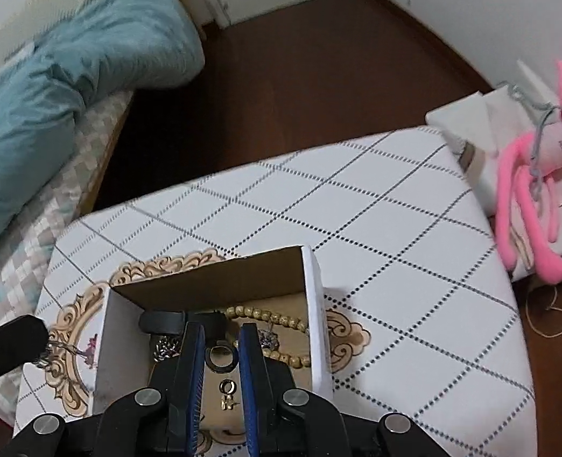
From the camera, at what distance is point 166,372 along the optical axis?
0.280ft

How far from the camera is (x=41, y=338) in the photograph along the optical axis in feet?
0.365

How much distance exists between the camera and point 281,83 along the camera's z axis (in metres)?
1.282

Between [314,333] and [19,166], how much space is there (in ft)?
1.810

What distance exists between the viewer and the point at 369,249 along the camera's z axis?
294mm

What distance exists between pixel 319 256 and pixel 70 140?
0.564 metres

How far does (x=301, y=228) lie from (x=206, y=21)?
2095mm

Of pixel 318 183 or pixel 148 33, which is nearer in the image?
pixel 318 183

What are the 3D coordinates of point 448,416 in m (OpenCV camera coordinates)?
(0.133, 0.135, 0.198)

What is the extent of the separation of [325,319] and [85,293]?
1.001 feet

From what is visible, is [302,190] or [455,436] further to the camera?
[302,190]

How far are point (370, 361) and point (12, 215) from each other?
59.3cm

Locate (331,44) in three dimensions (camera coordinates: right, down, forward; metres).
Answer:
(0.265, -0.847, 1.363)

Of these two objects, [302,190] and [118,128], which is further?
[118,128]

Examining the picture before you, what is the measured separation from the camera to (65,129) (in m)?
0.535

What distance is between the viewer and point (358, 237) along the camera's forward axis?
30.4cm

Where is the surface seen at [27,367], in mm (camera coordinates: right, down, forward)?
(-334, 188, 321)

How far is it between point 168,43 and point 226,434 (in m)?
1.117

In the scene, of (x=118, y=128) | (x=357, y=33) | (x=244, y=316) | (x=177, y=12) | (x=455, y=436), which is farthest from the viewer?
(x=357, y=33)

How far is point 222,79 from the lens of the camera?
1447mm

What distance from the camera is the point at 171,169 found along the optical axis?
3.866 ft

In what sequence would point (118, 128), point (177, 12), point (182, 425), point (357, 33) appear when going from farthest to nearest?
point (357, 33) → point (177, 12) → point (118, 128) → point (182, 425)

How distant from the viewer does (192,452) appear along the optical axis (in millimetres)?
63
